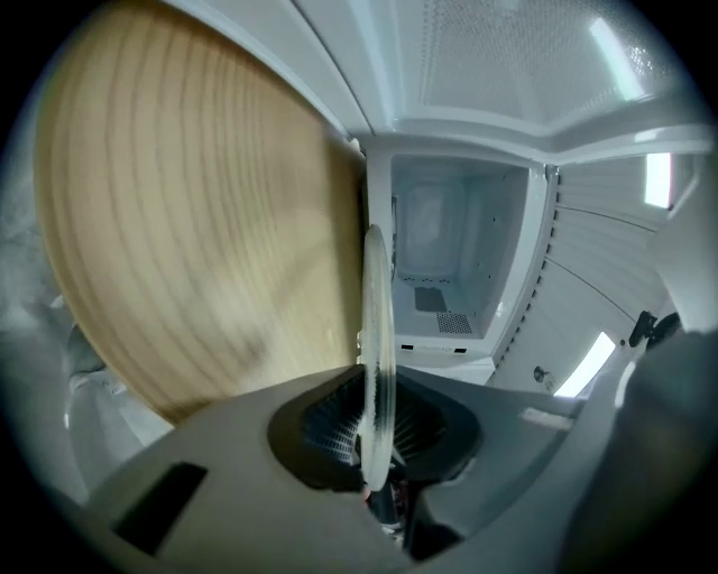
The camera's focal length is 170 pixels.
<question>Need depth of the spot at pixel <431, 265> from the camera. In millimetres, please. No need to be exact.</question>
<answer>Its depth is about 429 millimeters.</answer>
<question>Would you say the spot at pixel <396, 434> sits under 35 millimeters away from the camera? Return a boolean.</question>
<answer>False</answer>
<question>Can you tell how far the spot at pixel <502, 244> is from the camera in millimetres? No need to be exact.</question>
<answer>199 millimeters.</answer>
<question>Is it the spot at pixel <304, 400> or the spot at pixel <368, 128> that's closer to the camera?</question>
<answer>Looks like the spot at pixel <304, 400>.</answer>
<question>Give me the range from the camera to the spot at pixel <378, 153>. In millimetres, please. No need to be exact.</question>
<answer>It's about 166 millimeters away.</answer>
<question>What's the distance between the spot at pixel <502, 244> and the spot at pixel <396, 434> in millimetres? No need to be exact.</question>
<answer>260 millimeters</answer>
